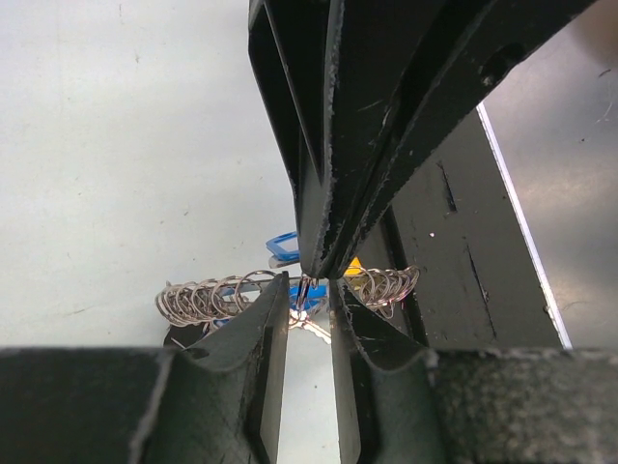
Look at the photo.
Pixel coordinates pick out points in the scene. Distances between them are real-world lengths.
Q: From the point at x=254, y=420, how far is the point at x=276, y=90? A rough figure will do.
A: About 9 cm.
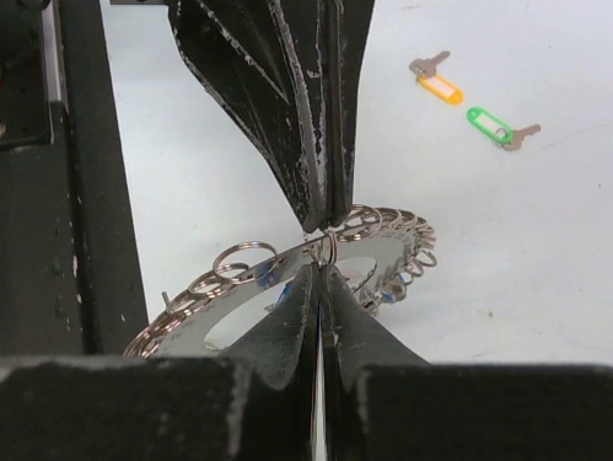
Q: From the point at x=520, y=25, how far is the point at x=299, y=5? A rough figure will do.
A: About 50 cm.
